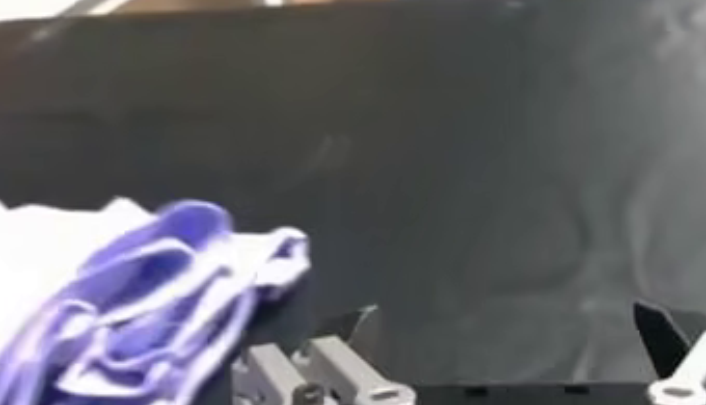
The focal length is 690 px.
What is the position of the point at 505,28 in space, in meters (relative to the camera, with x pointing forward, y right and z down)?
(0.542, 0.125, -0.143)

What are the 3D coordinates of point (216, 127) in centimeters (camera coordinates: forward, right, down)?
(54.4, -10.0, -5.8)

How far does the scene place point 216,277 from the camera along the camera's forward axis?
0.360m

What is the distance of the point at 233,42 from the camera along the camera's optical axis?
662mm

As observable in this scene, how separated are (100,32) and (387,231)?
51.9 cm

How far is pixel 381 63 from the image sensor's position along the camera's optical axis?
0.555m

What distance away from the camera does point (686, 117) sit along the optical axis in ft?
1.281

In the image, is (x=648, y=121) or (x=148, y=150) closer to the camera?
(x=648, y=121)

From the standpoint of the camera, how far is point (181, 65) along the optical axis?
65.4cm

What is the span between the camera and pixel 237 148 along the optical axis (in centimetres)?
51.0

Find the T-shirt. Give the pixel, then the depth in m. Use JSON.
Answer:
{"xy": [38, 347], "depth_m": 0.326}

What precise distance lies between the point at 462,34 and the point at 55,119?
0.356 metres

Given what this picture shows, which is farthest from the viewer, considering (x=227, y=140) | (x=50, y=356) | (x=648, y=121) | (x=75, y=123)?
(x=75, y=123)

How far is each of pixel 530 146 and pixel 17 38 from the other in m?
0.657

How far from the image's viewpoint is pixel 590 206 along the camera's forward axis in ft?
1.176

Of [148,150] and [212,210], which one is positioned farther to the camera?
[148,150]

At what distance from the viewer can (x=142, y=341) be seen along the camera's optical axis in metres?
0.339
